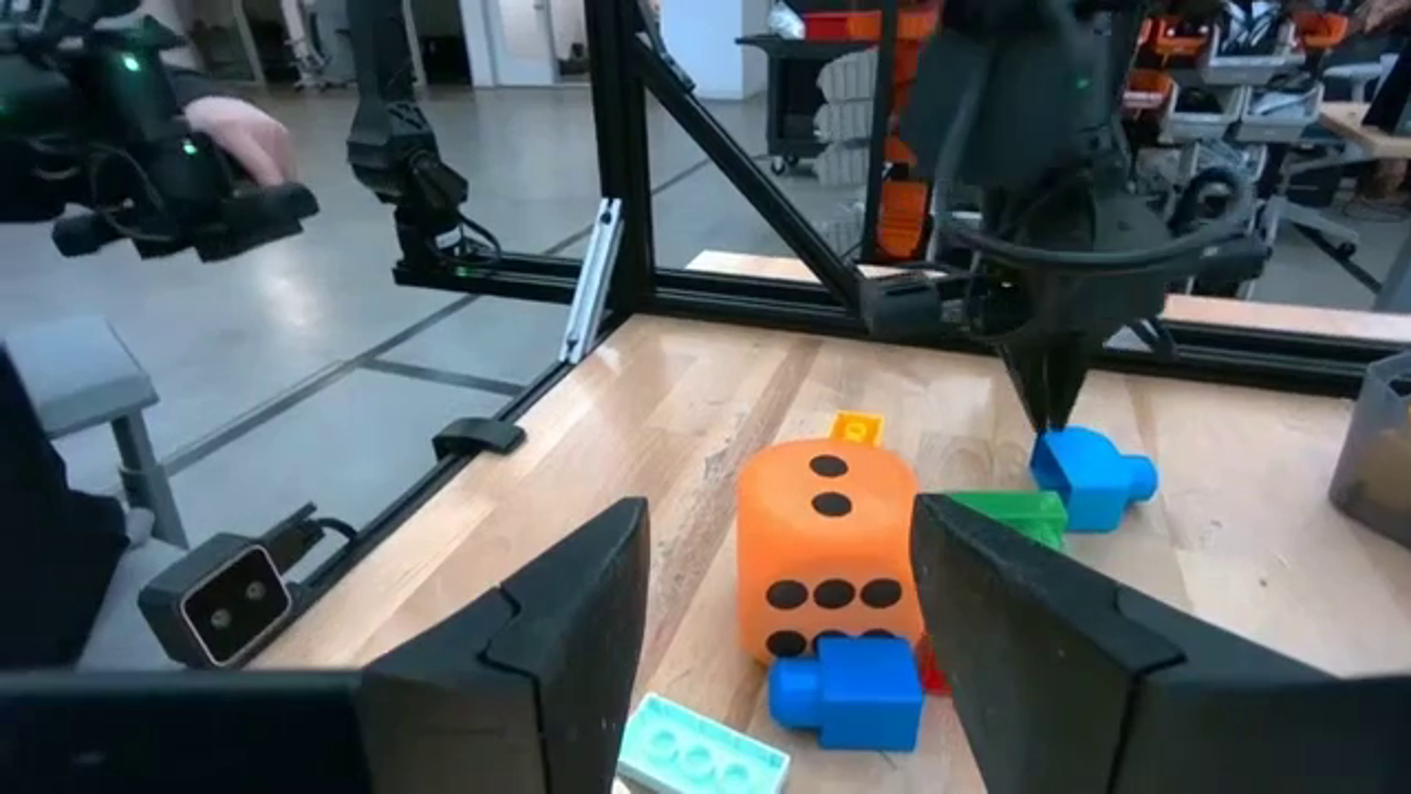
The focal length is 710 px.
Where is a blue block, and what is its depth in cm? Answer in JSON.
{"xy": [1092, 473], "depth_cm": 38.1}
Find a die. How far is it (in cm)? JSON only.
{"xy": [827, 541], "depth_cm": 28.1}
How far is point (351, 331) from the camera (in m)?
2.64
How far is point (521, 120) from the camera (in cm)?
521.9
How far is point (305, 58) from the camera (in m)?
5.44
